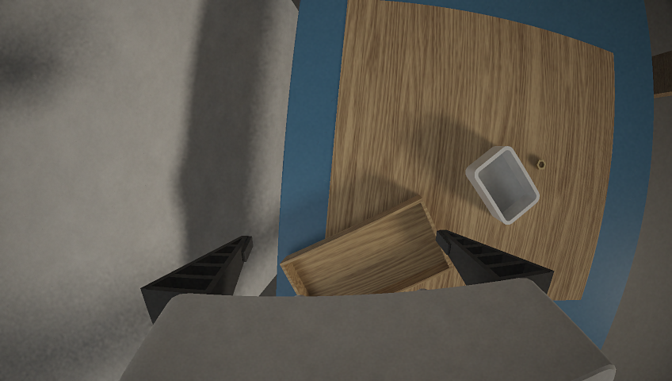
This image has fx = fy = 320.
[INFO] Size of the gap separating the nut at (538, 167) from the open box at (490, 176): 2.9 cm
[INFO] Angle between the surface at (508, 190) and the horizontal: 0°
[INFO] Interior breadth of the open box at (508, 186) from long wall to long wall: 5.0 cm
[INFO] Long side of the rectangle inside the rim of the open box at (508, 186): 7.2 cm
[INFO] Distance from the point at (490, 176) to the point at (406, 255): 14.8 cm
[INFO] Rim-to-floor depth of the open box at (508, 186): 3.6 cm
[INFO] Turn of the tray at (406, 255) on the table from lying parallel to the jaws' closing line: 26°
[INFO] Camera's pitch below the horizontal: 79°
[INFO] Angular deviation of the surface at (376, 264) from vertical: 90°
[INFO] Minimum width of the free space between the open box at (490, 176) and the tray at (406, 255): 6.5 cm
